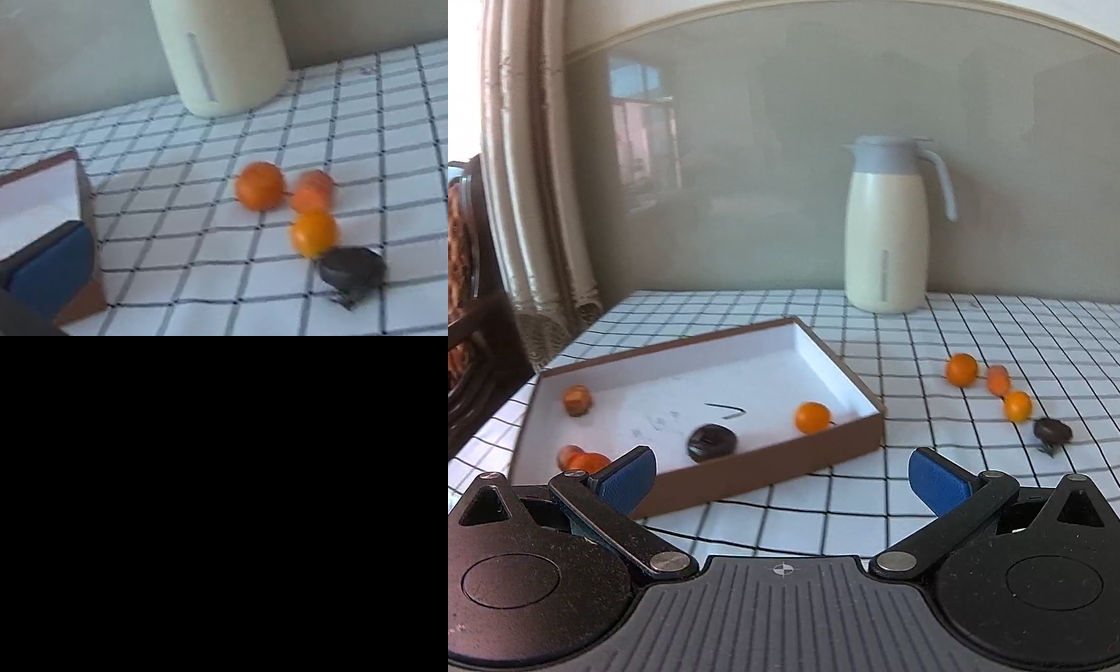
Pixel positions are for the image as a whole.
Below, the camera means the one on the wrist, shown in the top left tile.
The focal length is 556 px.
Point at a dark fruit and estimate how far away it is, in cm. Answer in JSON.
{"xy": [352, 268], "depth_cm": 30.4}
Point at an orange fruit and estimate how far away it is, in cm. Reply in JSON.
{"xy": [314, 231], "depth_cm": 34.6}
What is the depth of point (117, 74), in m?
0.75
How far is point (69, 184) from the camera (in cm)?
52.4
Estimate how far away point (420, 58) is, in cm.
61.2
